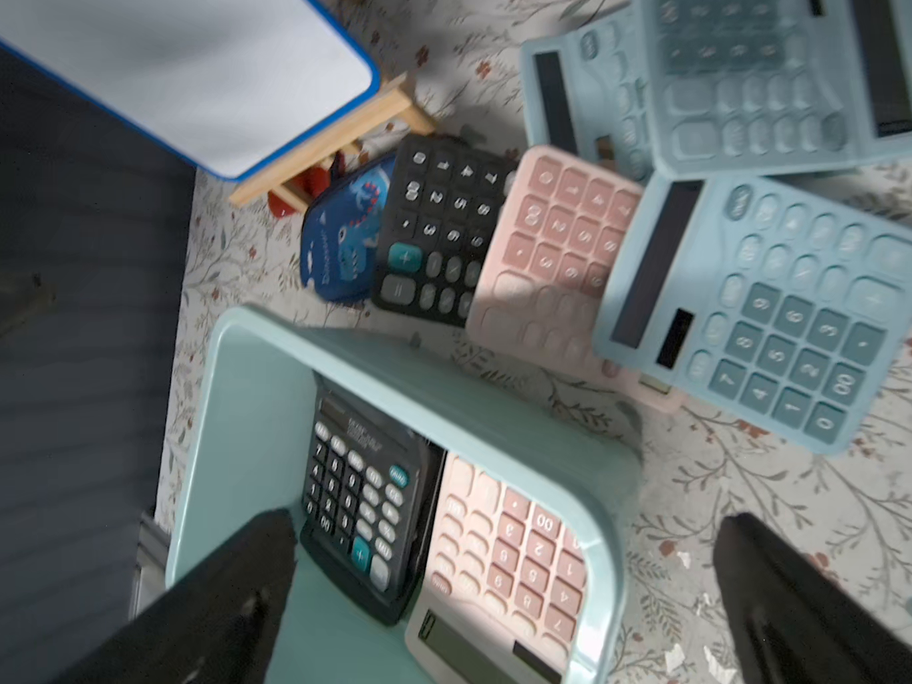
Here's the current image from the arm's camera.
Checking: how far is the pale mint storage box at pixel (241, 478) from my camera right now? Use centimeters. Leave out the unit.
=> 33.6
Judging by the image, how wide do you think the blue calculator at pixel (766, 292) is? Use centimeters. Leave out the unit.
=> 15.0
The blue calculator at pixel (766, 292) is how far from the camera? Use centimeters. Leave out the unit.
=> 24.7
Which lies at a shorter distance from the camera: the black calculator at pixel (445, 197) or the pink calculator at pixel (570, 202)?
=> pink calculator
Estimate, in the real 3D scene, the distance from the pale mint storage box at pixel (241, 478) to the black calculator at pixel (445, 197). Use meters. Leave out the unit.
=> 0.248
